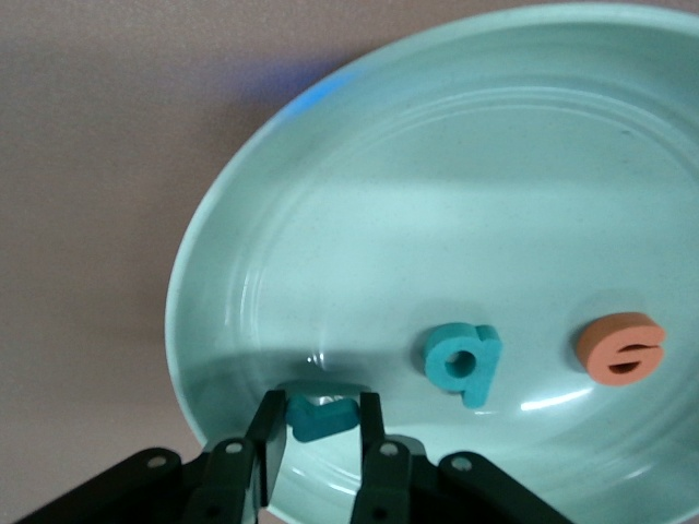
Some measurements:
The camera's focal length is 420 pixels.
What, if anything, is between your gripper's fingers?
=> A small teal piece is between my gripper's fingers.
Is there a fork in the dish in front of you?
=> No, there is no fork in the dish.
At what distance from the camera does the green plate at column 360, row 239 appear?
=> I'd say 0.130 m.
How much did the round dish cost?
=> Can't tell from the photo.
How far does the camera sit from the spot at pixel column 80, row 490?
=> The spot at pixel column 80, row 490 sits about 0.100 m away.
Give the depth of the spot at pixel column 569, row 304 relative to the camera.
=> 0.139 m.
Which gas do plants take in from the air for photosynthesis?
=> Plants take in carbon dioxide for photosynthesis.
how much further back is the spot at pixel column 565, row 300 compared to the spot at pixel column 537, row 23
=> Something like 0.059 m.
